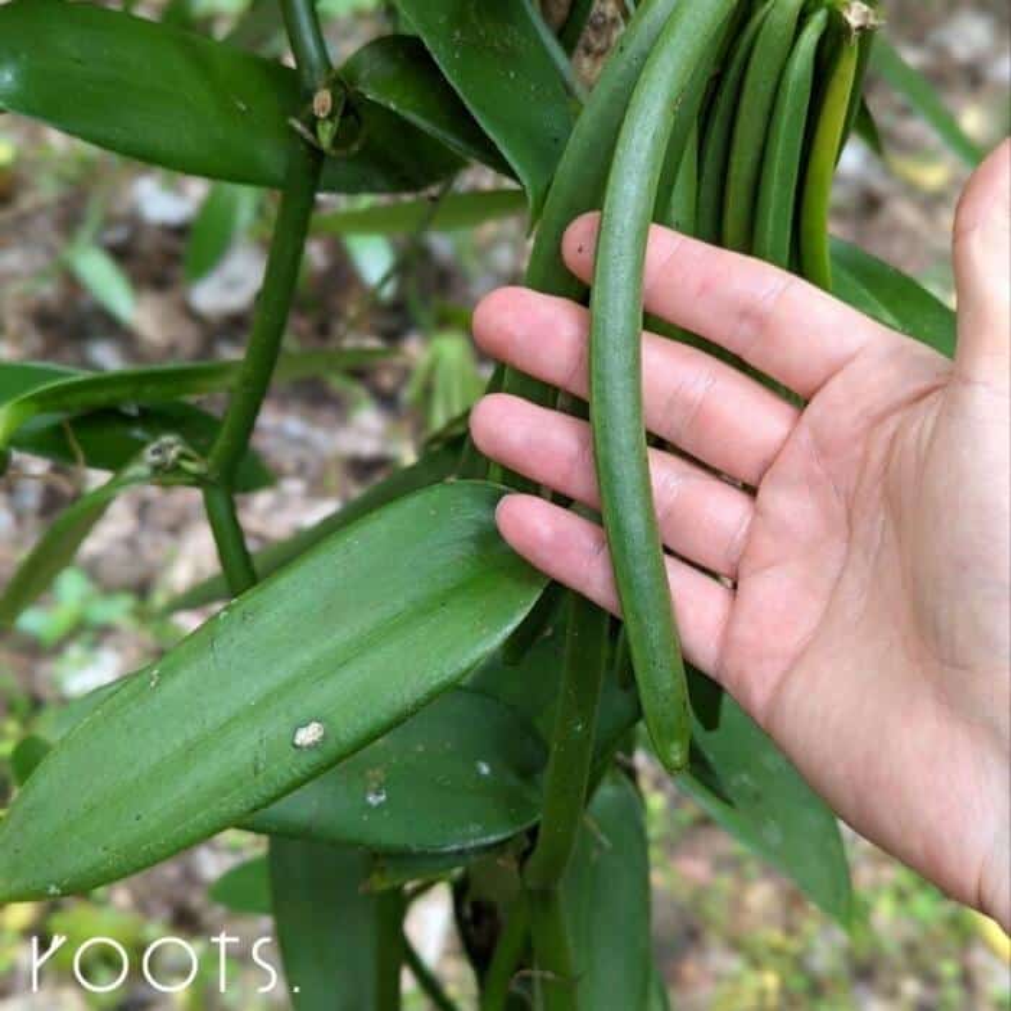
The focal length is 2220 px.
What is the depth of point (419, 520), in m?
0.489
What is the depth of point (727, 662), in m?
0.541
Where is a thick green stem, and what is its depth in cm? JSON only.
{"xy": [260, 360], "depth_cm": 54.6}
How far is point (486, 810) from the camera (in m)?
0.545
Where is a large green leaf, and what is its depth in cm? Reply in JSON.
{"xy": [396, 782], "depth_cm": 53.4}
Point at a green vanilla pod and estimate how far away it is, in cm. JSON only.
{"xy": [826, 156], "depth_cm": 49.7}
